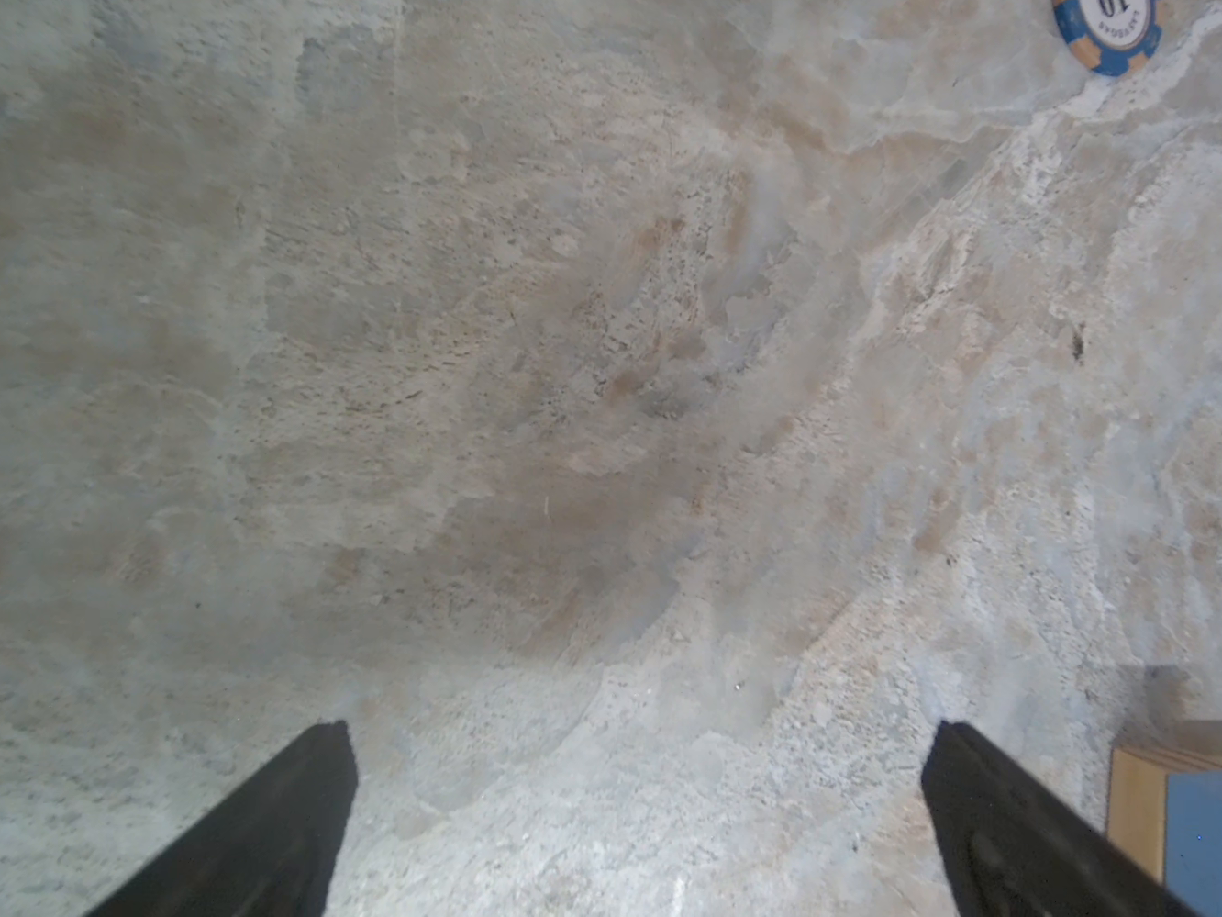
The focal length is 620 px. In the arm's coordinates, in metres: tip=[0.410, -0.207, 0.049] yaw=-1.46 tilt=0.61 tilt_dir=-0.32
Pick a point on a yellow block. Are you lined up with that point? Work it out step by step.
Yellow block: at (1138, 766)
Where the gripper would land if it went straight down: (582, 669)
Error right in the image ≈ 0.152 m
Error up in the image ≈ -0.035 m
Image right, in the arm's axes = (cos(yaw), sin(yaw)) = (cos(-1.46), sin(-1.46)) = (0.111, -0.994)
Image up, in the arm's axes = (-sin(yaw), cos(yaw)) = (0.994, 0.111)
Move = error right * image right + error up * image up = 0.152 * (0.111, -0.994) + (-0.035) * (0.994, 0.111) = (-0.018, -0.155) m
Goal = tip + move = (0.410, -0.207) + (-0.018, -0.155) = (0.392, -0.362) m
Distance to move = sqrt((-0.018)^2 + (-0.155)^2) = 0.156 m
Lined up (within 0.02 m)? 0.156 >= 0.02, so no
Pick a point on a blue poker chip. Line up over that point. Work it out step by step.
Blue poker chip: at (1107, 1)
Where the gripper would land if it went straight down: (582, 669)
Error right in the image ≈ 0.156 m
Error up in the image ≈ 0.169 m
Image right, in the arm's axes = (cos(yaw), sin(yaw)) = (cos(-1.46), sin(-1.46)) = (0.111, -0.994)
Image up, in the arm's axes = (-sin(yaw), cos(yaw)) = (0.994, 0.111)
Move = error right * image right + error up * image up = 0.156 * (0.111, -0.994) + 0.169 * (0.994, 0.111) = (0.185, -0.136) m
Goal = tip + move = (0.410, -0.207) + (0.185, -0.136) = (0.595, -0.343) m
Distance to move = sqrt(0.185^2 + (-0.136)^2) = 0.230 m
Already lined up (within 0.02 m)? 0.230 >= 0.02, so no
